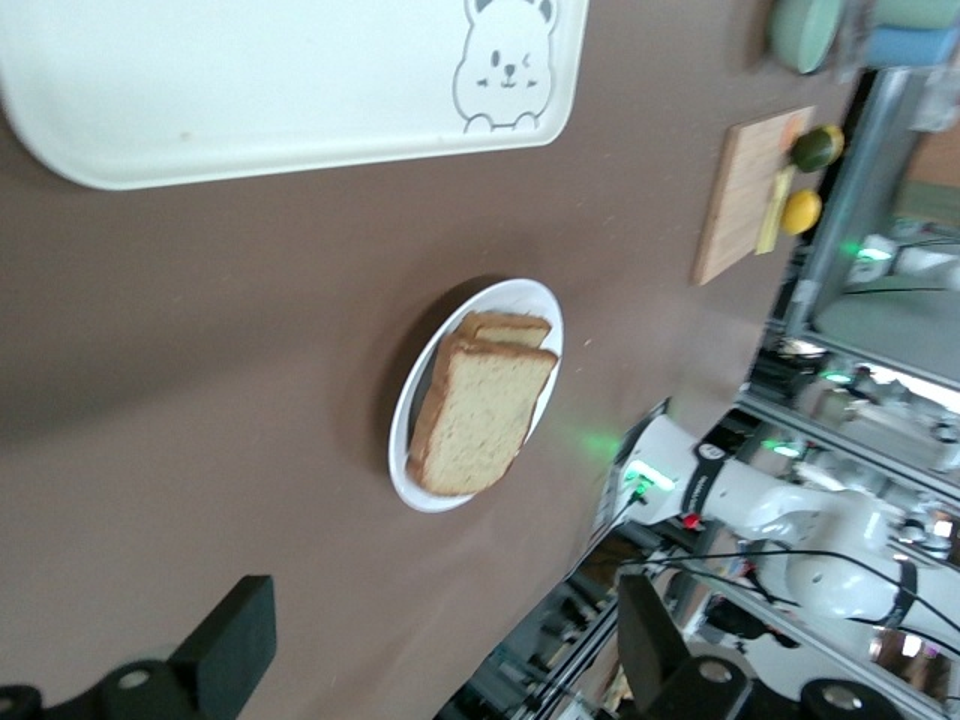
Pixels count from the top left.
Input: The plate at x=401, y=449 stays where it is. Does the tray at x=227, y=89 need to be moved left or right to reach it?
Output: right
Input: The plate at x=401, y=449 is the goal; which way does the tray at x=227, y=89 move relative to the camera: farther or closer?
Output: farther
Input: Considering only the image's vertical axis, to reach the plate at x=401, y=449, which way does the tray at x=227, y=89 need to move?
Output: down
